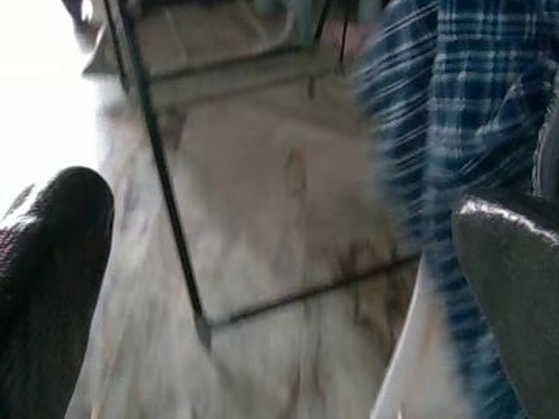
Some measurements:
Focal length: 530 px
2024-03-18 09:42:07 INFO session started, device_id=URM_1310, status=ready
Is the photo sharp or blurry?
Blurry

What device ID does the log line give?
URM_1310

Depth comparison between the spot at pixel x=323, y=308 and the thin rack leg located at x=158, y=154: which is farther? Reply in plain English.
The spot at pixel x=323, y=308 is further.

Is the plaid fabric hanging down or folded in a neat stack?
Hanging down

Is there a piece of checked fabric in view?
Yes, there is checked fabric on the right side.

